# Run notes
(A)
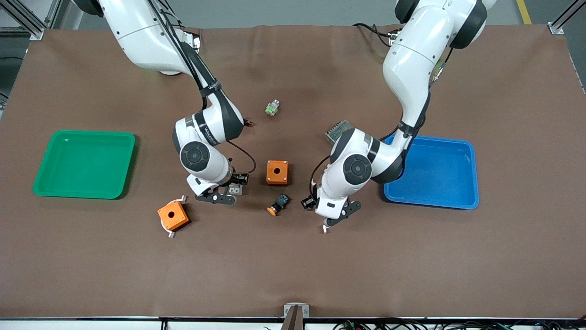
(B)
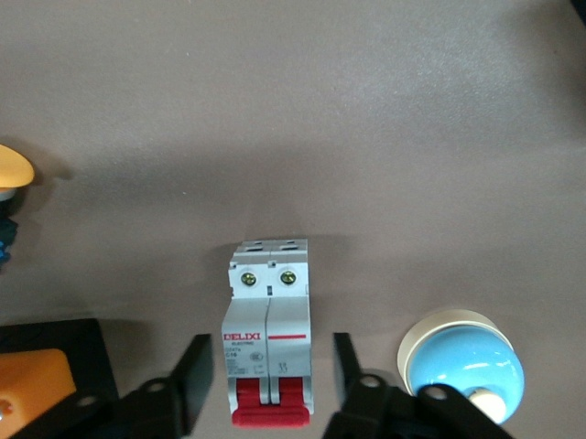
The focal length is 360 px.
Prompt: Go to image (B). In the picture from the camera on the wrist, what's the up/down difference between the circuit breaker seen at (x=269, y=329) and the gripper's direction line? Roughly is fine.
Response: up 2 cm

